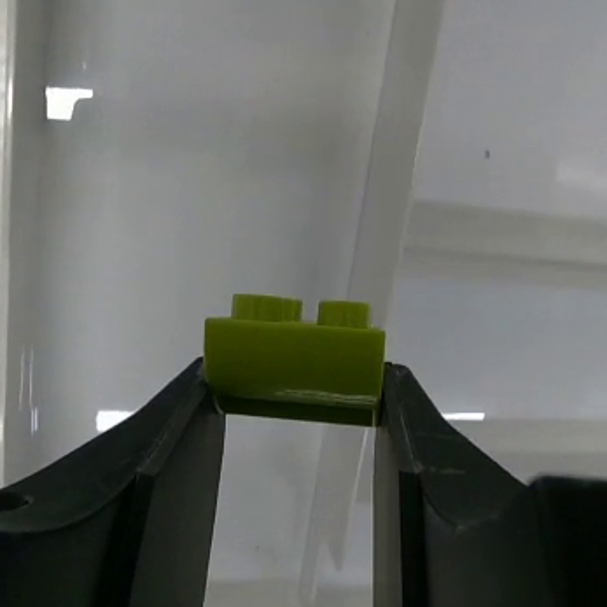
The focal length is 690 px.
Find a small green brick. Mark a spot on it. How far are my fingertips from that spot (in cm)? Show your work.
Where the fingertips would meet: at (286, 377), depth ≈ 14.9 cm
Small green brick: at (294, 350), depth ≈ 12.1 cm
Forward = object depth - fingertip depth = 12.1 - 14.9 = -2.8 cm
Right of the fingertips ≈ 0.3 cm
Down from the fingertips ≈ -0.8 cm
Straight-line distance = sqrt(forward^2 + right^2 + down^2) = sqrt((-2.8)^2 + 0.3^2 + (-0.8)^2) = 2.9 cm
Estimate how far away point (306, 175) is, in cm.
22.2
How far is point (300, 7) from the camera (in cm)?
20.4
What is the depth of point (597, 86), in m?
0.233
